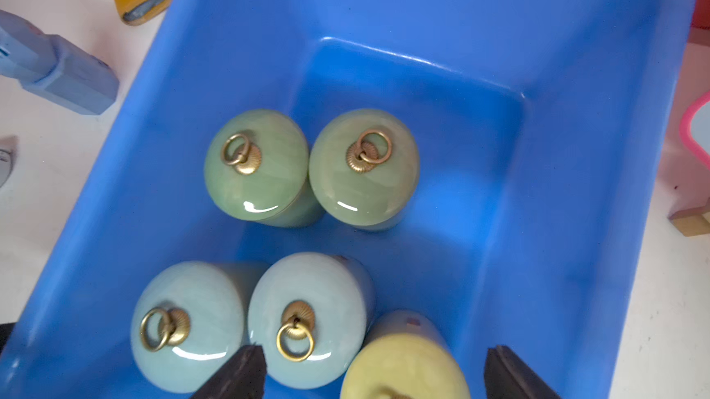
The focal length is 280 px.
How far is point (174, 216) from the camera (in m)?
0.231
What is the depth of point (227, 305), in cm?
18.9
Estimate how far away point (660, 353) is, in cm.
23.9
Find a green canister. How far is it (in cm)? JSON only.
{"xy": [258, 152], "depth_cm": 19.7}
